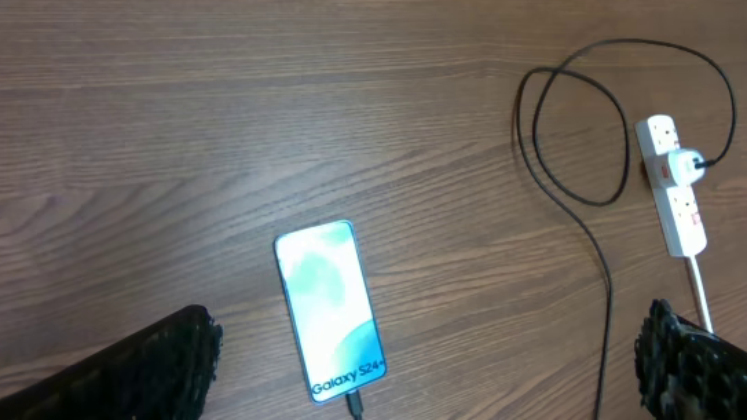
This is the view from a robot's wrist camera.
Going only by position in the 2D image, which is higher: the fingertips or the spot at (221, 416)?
the fingertips
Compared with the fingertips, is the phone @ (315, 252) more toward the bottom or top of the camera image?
top
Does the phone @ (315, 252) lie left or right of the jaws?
left
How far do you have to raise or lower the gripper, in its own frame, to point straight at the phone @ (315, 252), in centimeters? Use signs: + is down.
18.6
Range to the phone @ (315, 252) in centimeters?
43.1
